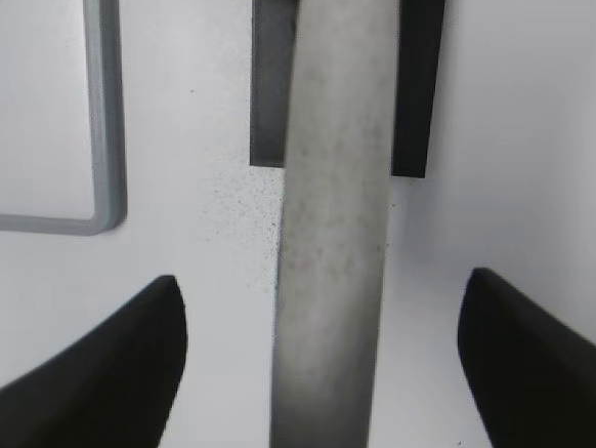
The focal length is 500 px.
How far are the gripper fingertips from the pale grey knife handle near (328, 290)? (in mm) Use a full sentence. The distance from the fingertips to the pale grey knife handle near (328, 290) is 32 millimeters.
